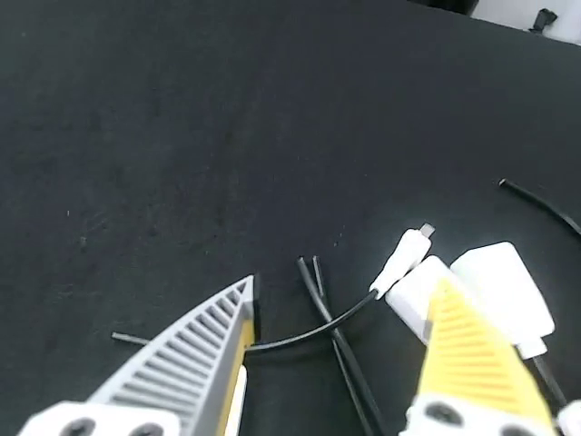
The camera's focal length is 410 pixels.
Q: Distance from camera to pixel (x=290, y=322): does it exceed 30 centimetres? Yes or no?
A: no
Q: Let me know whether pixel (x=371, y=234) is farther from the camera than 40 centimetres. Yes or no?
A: no
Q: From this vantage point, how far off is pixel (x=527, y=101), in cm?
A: 31.9
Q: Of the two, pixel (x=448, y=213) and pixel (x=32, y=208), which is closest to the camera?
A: pixel (x=32, y=208)
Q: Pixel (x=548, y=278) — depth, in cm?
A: 23.7
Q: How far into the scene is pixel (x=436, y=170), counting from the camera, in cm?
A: 26.8
